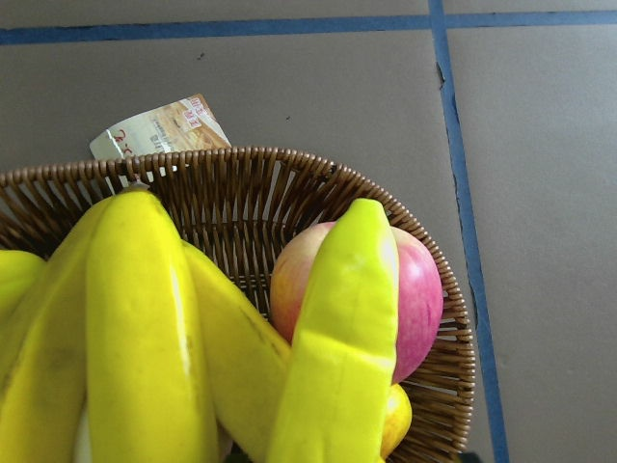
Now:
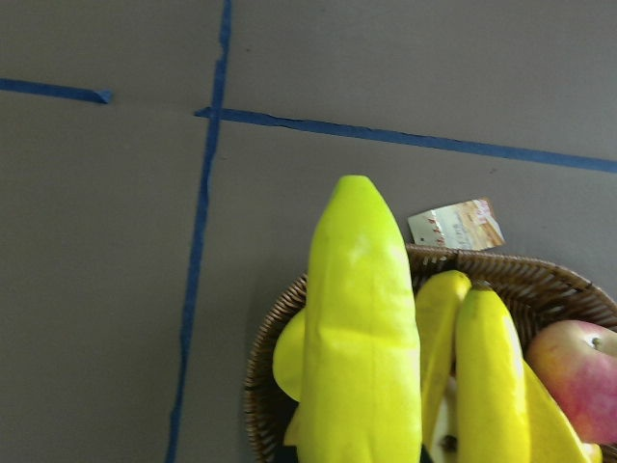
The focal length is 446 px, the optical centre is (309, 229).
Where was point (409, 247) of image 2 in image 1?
[45, 169]
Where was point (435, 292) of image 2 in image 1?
[80, 225]
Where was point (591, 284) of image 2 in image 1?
[336, 166]
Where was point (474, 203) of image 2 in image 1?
[182, 103]
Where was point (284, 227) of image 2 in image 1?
out of view
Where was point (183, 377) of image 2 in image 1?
out of view
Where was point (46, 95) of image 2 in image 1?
out of view
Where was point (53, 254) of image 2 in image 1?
out of view
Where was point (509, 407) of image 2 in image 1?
[149, 370]
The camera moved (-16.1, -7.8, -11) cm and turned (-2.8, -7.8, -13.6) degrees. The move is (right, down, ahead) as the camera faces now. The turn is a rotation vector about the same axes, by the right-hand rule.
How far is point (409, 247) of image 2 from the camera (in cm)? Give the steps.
Same point in image 1: (45, 169)
Lens distortion: small
With the camera's turn undone = (45, 169) rotated by (2.8, 7.8, 13.6) degrees = (141, 101)
Disparity in x = 141 - 409 = -268 px
Pixels from centre = 141 - 309 = -168 px
Depth = (focal length * move right - pixels from centre * move ahead) / disparity = (446 * (-16.1) - (-168) * (-11)) / (-268) = (-7180.6 - 1848) / (-268) = -9028.6 / (-268) = 33.7 cm
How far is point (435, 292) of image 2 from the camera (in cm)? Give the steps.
Same point in image 1: (80, 225)
Lens distortion: small
With the camera's turn undone = (80, 225) rotated by (2.8, 7.8, 13.6) degrees = (160, 160)
Disparity in x = 160 - 435 = -275 px
Pixels from centre = 160 - 309 = -149 px
Depth = (focal length * move right - pixels from centre * move ahead) / disparity = (446 * (-16.1) - (-149) * (-11)) / (-275) = (-7180.6 - 1639) / (-275) = -8819.6 / (-275) = 32.1 cm
